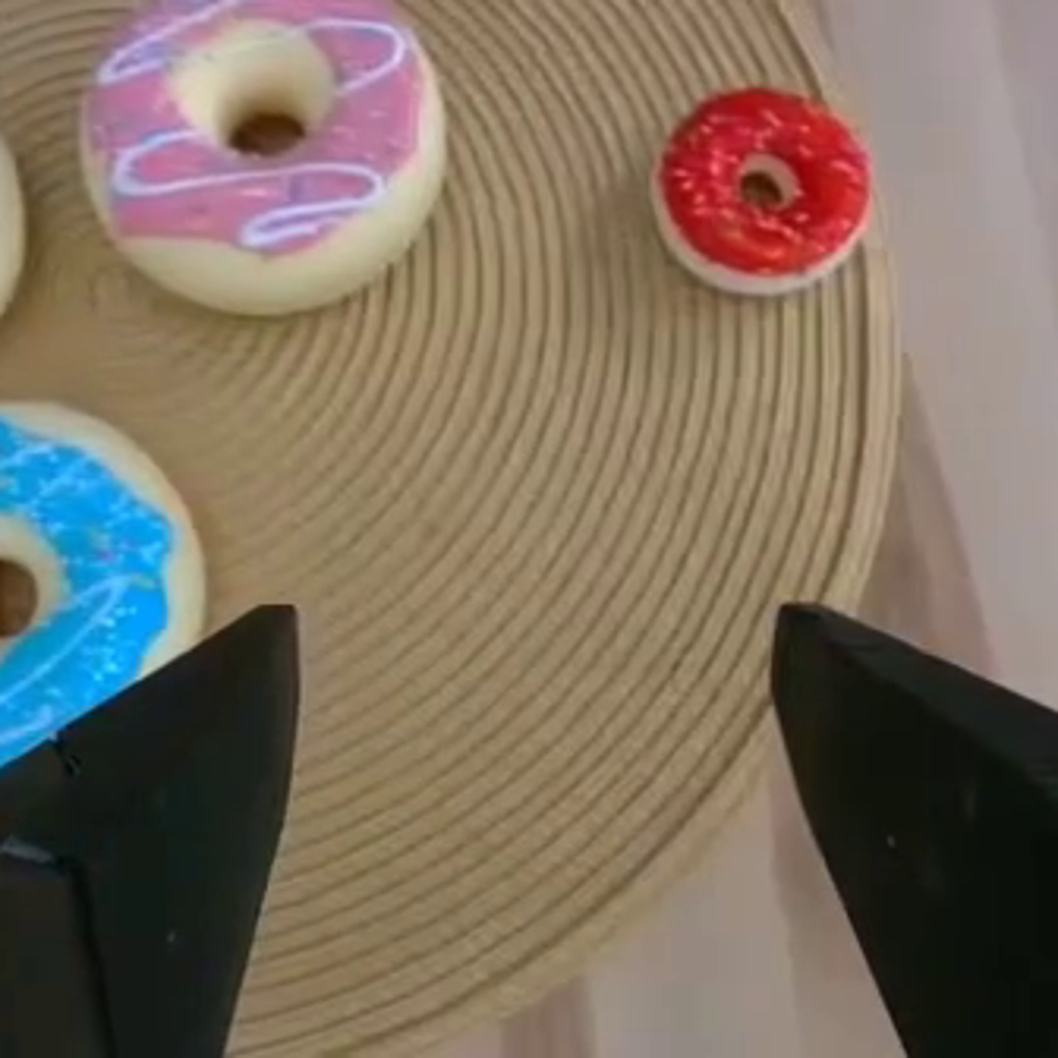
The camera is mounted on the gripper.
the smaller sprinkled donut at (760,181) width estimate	47 mm.
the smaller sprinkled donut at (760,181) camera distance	231 mm.
